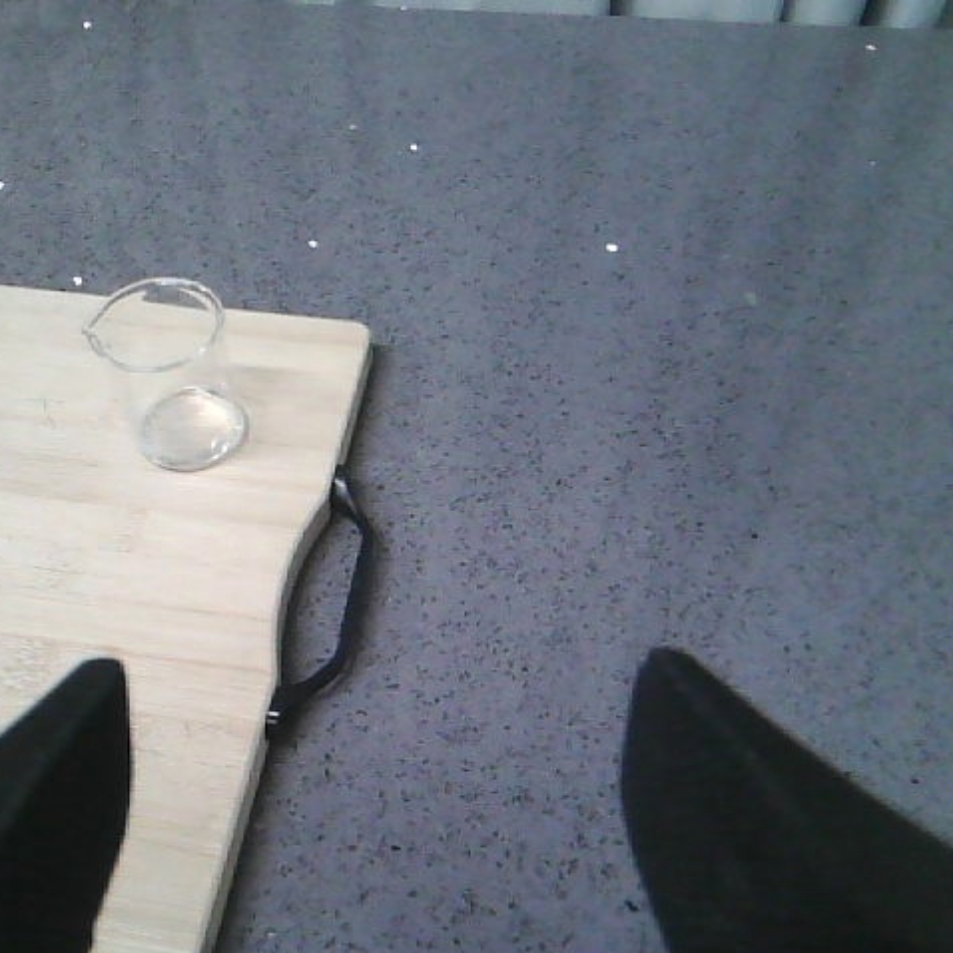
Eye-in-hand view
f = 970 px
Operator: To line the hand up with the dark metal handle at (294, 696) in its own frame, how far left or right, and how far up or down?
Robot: The gripper should go 3.1 cm left and 11.9 cm down.
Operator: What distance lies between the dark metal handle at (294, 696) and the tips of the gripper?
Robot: Around 21.9 cm, I'd say.
